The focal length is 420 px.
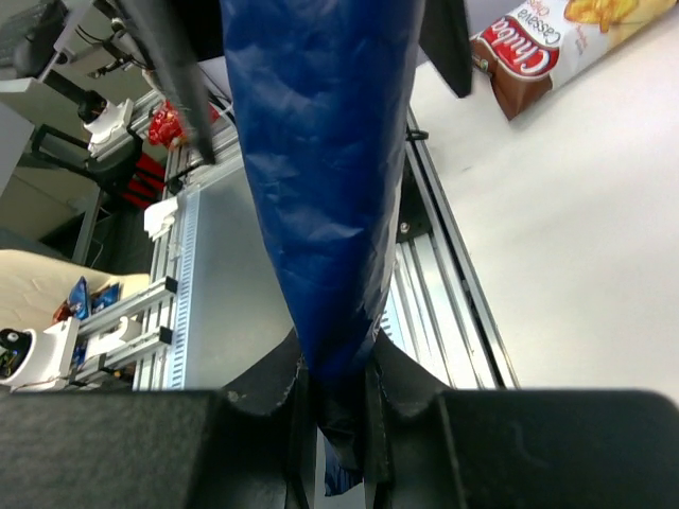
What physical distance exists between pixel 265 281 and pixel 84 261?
2215 mm

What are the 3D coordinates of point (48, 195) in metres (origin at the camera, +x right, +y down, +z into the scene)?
(-1.976, -0.425, 2.747)

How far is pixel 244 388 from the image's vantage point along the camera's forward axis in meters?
0.08

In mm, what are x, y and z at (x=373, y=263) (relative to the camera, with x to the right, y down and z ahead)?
(5, 1, 75)

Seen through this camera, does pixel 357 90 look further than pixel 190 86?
No

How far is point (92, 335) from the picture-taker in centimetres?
89.0

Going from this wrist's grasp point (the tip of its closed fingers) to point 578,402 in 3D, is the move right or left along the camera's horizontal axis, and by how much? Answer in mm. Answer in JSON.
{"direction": "right", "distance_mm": 21}

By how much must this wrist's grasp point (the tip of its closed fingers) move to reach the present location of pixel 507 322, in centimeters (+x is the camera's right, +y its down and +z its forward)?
(18.9, 5.4, 32.4)

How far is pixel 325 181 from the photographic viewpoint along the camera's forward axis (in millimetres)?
64

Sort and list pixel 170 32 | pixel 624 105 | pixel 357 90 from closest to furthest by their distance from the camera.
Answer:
pixel 357 90, pixel 170 32, pixel 624 105

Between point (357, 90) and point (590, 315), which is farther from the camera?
point (590, 315)

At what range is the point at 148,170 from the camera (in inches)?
73.56

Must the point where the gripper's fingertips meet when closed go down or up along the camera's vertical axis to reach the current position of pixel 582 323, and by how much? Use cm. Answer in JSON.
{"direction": "down", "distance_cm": 4.9}

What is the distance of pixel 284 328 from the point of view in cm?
62.8

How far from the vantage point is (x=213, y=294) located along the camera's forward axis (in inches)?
29.23

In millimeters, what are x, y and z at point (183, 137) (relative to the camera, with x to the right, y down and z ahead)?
(-404, -306, 1038)

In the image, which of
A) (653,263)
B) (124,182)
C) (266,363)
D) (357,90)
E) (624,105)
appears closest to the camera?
(357,90)

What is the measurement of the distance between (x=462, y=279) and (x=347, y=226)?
48.6cm

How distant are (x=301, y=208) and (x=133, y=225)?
2975 mm

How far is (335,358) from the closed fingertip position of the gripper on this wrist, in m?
0.06

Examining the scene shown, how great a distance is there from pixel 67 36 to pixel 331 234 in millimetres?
729

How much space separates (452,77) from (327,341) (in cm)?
11.4

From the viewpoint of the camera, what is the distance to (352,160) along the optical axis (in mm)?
62

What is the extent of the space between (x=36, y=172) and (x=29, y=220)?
1.034 ft

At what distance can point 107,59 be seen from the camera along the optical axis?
29.48 inches

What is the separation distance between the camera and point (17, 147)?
89.45 inches

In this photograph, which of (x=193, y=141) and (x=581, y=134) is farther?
(x=581, y=134)
